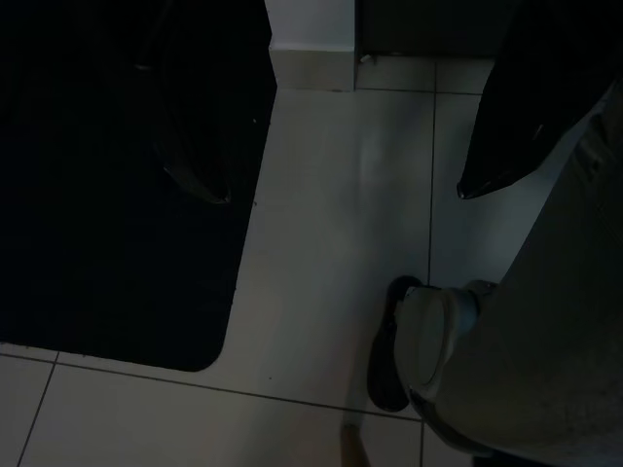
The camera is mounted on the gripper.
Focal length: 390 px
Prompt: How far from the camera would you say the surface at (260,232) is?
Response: It's 64.1 centimetres away.

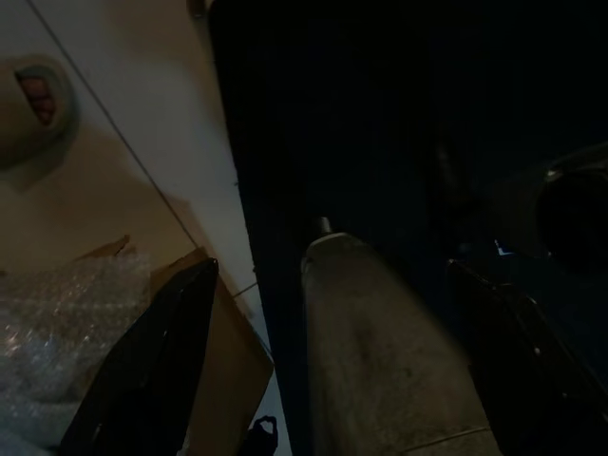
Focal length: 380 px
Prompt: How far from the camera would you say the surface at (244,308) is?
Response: It's 65.1 centimetres away.

